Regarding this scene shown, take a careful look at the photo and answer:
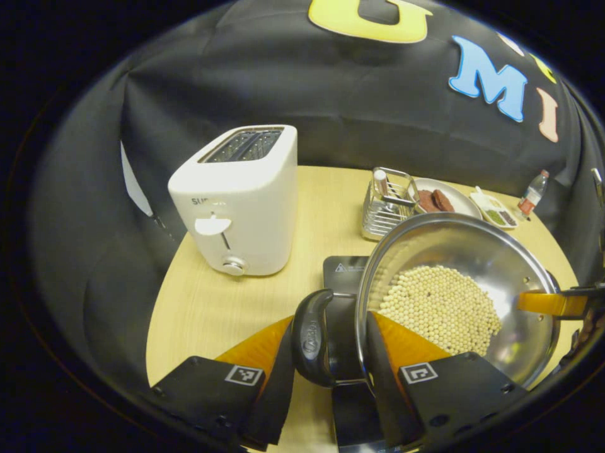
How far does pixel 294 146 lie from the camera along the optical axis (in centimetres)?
29.7

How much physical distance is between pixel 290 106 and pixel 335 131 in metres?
0.14

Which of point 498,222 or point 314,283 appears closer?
point 314,283

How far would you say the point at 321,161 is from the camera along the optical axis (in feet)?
1.79

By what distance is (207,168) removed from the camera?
0.20 m

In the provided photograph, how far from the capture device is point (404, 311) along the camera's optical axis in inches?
6.58

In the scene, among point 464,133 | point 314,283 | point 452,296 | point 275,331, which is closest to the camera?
point 275,331

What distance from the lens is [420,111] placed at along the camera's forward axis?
388 mm

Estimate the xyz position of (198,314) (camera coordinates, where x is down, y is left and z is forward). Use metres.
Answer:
(0.147, 0.160, 0.246)

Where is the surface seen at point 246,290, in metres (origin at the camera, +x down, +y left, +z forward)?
(0.108, 0.087, 0.281)

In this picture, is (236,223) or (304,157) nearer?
(236,223)

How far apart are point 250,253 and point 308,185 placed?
0.954ft

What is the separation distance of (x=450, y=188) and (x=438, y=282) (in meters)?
0.43

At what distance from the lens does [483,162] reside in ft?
1.47

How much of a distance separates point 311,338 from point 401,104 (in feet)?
1.89

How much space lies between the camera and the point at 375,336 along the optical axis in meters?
0.10

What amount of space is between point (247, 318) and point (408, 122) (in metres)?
0.61

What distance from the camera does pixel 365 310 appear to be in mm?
118

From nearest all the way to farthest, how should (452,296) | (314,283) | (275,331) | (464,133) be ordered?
(275,331) < (452,296) < (314,283) < (464,133)

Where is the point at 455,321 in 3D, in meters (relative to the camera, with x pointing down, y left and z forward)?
(0.122, -0.165, 0.150)

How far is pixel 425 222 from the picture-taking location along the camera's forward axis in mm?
187

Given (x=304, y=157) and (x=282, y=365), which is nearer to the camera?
(x=282, y=365)

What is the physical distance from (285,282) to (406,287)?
175 millimetres
